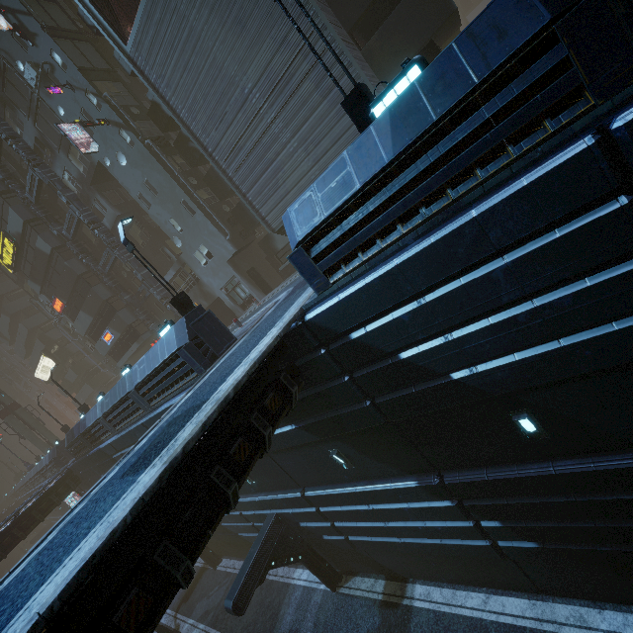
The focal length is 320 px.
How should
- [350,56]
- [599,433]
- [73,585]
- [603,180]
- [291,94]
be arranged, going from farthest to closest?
1. [291,94]
2. [350,56]
3. [599,433]
4. [603,180]
5. [73,585]

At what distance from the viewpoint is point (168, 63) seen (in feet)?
55.1

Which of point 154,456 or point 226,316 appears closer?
point 154,456

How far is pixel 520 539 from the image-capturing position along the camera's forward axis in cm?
874

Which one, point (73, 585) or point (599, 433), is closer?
point (73, 585)

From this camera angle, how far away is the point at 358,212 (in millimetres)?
6191

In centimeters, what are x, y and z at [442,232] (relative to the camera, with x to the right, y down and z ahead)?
(213, -141, 536)

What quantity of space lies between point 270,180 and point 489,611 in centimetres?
2096

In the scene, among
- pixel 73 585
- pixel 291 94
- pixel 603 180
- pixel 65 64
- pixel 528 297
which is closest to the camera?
pixel 73 585

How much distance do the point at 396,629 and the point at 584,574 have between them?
7332 mm

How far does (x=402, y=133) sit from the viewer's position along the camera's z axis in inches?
212

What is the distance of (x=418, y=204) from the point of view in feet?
18.9

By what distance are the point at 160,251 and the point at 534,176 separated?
30.6m

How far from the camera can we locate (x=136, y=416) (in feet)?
54.4

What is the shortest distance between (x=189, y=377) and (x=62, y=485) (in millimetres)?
25138

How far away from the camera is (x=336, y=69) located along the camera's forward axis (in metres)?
14.0

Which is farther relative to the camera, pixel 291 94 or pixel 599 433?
pixel 291 94

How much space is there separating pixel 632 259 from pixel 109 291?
113ft

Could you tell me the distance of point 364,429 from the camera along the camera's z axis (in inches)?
363

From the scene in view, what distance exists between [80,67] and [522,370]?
30.2m

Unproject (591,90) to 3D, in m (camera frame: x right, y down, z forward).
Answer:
(3.57, -2.93, 4.10)

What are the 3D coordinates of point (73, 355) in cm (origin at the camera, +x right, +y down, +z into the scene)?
(-3647, 587, 4753)

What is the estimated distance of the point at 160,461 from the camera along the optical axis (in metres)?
5.04
